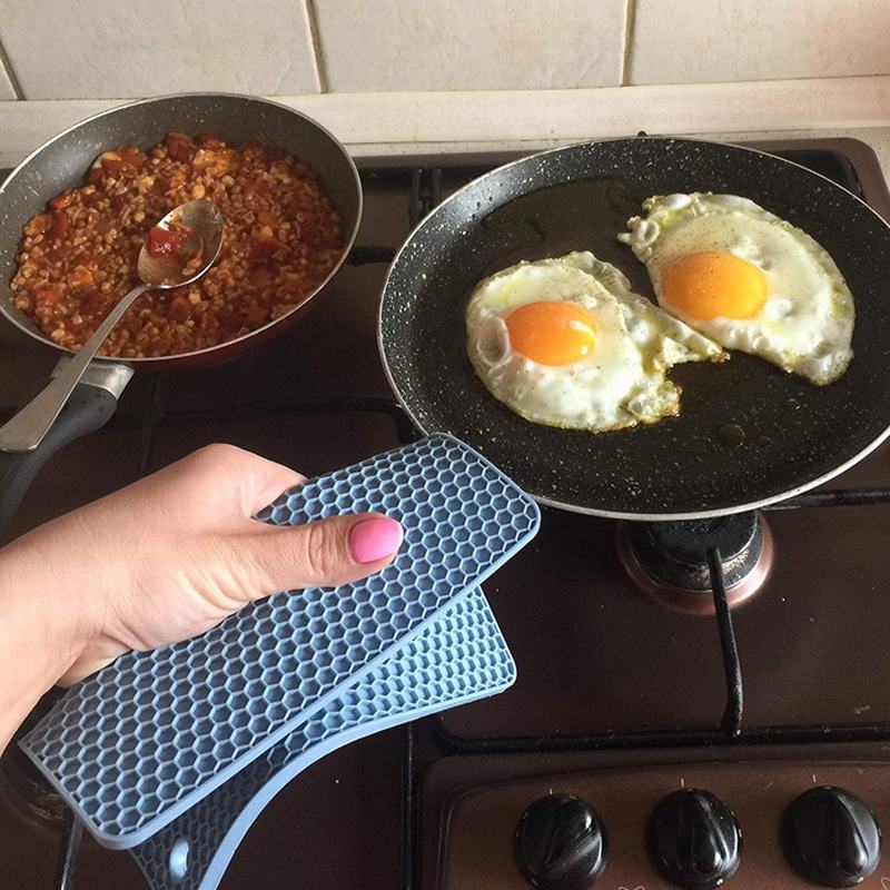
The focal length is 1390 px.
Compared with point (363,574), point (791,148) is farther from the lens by 8.3 inches.
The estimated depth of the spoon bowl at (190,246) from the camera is 25.8 inches.
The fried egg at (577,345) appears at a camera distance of 24.1 inches.
